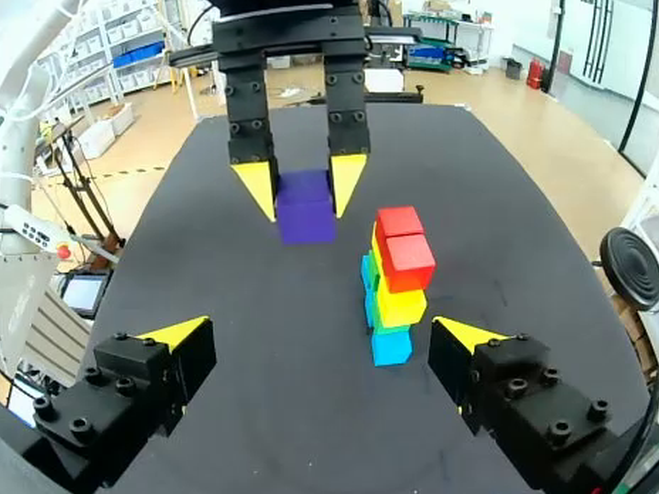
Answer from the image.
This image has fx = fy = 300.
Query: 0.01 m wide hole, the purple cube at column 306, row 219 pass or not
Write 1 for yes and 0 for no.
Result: 0
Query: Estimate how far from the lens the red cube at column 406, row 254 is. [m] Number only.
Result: 0.20
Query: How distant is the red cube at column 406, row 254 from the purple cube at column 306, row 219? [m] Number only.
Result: 0.08
